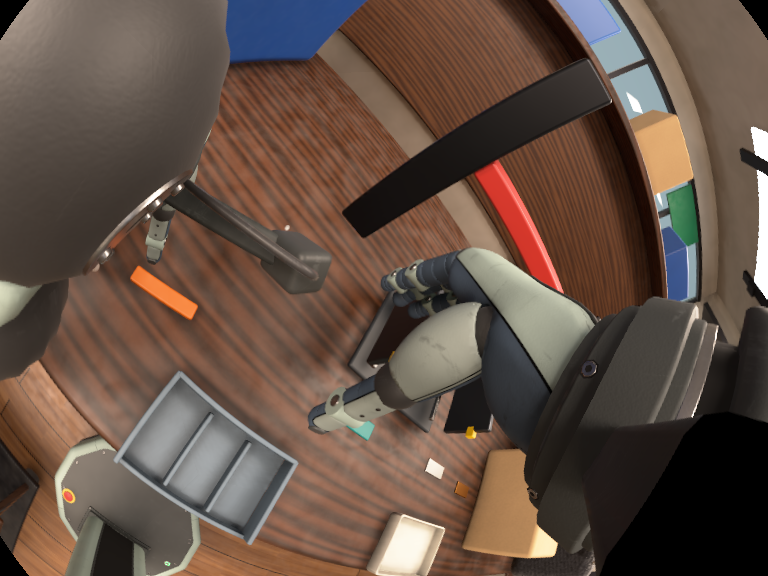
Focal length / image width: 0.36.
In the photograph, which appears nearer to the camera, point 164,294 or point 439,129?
point 164,294

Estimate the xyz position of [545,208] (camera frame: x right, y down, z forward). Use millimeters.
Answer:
(740, -364, 1078)

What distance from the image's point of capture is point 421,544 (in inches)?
14.10

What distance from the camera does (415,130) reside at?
242.8cm

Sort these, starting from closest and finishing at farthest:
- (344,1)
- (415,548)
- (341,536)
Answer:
(341,536) < (415,548) < (344,1)

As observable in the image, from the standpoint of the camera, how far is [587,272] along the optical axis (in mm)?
1162

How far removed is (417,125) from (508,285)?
111.29 inches

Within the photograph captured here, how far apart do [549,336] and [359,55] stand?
10.118ft

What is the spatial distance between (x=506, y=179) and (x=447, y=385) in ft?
0.655

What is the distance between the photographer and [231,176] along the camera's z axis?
349 mm

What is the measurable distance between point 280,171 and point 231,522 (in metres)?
0.514

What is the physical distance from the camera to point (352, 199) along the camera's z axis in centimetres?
53.4

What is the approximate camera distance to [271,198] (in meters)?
0.394

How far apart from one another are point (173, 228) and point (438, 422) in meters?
0.564

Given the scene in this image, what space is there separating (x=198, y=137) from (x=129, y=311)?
1.001ft

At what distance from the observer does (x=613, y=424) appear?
0.093 ft

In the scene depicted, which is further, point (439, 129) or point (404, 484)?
point (439, 129)

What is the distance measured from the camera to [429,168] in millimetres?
221

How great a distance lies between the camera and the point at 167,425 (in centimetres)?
19.5

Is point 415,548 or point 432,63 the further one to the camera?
point 432,63

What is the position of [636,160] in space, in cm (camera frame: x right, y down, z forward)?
(92.7, -46.8, 62.9)

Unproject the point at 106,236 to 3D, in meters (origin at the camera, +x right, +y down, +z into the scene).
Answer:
(-0.039, -0.007, 0.024)

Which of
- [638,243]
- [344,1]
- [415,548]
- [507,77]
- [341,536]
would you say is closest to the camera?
[341,536]
